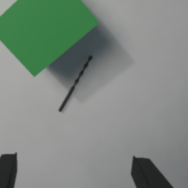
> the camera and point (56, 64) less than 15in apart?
yes
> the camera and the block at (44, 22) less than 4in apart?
no
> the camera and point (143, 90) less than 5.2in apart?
no
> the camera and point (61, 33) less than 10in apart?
yes
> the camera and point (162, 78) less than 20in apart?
yes
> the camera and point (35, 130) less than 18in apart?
yes
